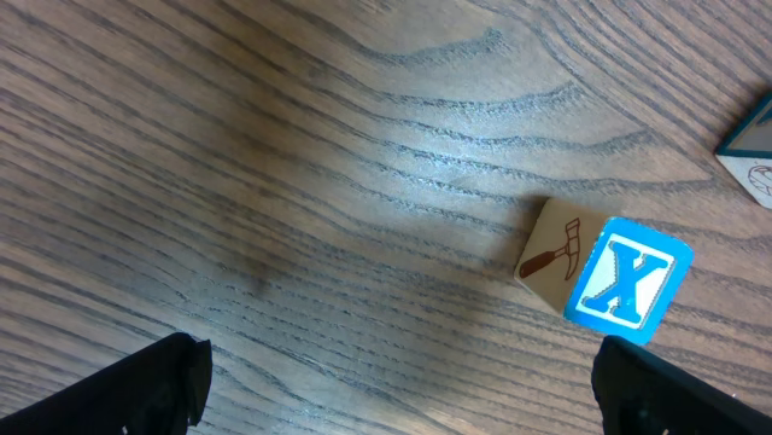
TCP correction for the wooden cube seen at (x=604, y=267)	right by 59mm, then up by 14mm
left or right from the fingertips to the hammer	right
the hammer vert. offset from the gripper's centerline, wrist cam	up by 6mm
